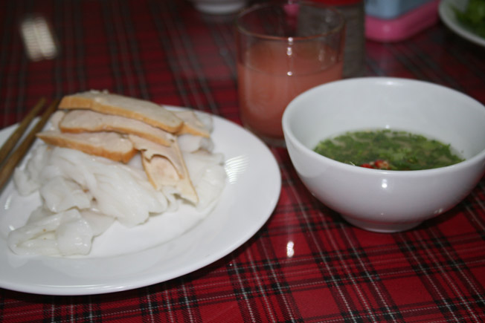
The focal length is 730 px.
(1) Tell me the distance from the viewpoint to the pink beverage seen at (x=280, y=81).
Solution: 19.4 inches.
(2) Please report how much more distance separates the camera from point (x=214, y=174) than from point (x=180, y=265).
Solution: 2.6 inches.
(3) What's the distance from my viewpoint to the banh cuon seen at (x=114, y=171)?
Solution: 17.3 inches.
(4) Point (x=78, y=212) is how far from the camera?
Solution: 16.6 inches.
(5) Say the depth of point (x=62, y=226).
Solution: 16.3 inches.
(6) Could you work out the distance between the pink beverage seen at (x=280, y=81) and point (x=214, y=174)?
Solution: 3.4 inches.
